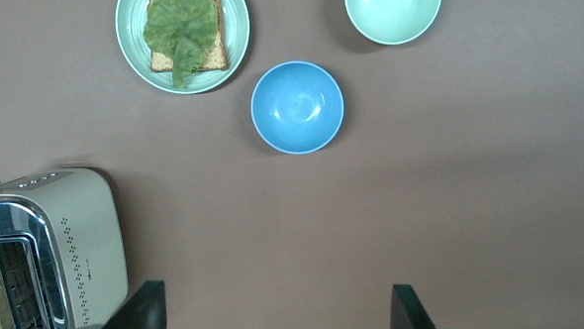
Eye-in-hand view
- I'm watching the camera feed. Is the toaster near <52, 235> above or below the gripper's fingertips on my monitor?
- In the 2D image, the toaster near <52, 235> is above the gripper's fingertips.
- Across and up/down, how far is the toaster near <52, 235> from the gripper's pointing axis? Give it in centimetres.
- Shift 30.1 centimetres left and 5.8 centimetres down.
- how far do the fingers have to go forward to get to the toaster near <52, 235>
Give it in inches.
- Something like 12.0 inches.
